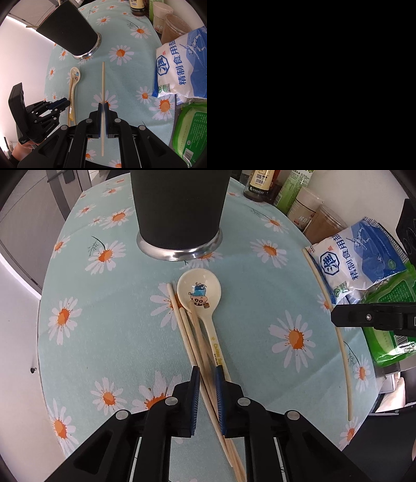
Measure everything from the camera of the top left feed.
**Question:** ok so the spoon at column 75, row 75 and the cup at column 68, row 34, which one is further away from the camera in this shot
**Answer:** the spoon

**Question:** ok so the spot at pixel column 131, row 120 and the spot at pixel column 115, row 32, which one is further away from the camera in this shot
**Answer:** the spot at pixel column 115, row 32

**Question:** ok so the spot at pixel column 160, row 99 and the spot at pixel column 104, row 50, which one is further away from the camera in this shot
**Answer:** the spot at pixel column 104, row 50

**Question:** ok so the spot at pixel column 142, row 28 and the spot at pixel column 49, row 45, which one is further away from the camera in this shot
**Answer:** the spot at pixel column 49, row 45

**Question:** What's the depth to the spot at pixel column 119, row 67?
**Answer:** 17.9 centimeters

